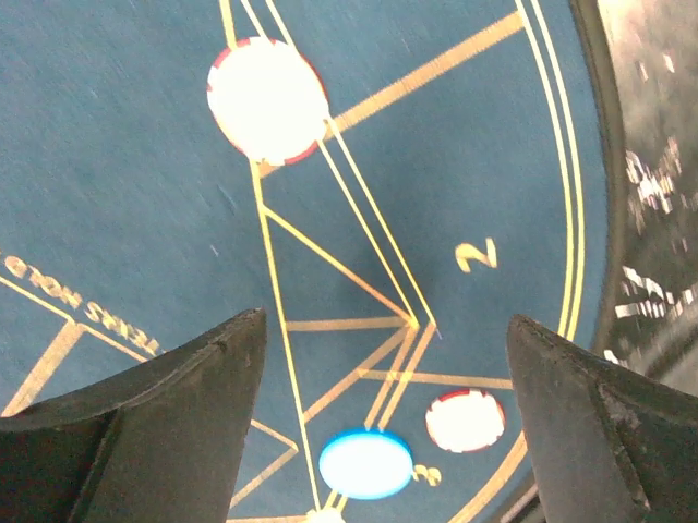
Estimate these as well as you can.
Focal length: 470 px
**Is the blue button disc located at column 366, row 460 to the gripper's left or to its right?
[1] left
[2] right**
[1]

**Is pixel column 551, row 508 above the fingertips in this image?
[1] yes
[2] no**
[2]

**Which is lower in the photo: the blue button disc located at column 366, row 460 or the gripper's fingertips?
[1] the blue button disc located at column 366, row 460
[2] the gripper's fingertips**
[1]

